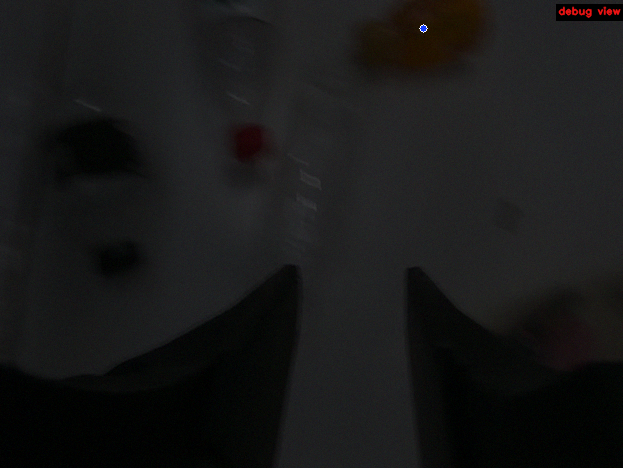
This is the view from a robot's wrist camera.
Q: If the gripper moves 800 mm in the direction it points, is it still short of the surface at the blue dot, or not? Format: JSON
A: {"value": false}
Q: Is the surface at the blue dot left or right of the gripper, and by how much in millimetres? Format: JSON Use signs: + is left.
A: {"left_mm": -50}
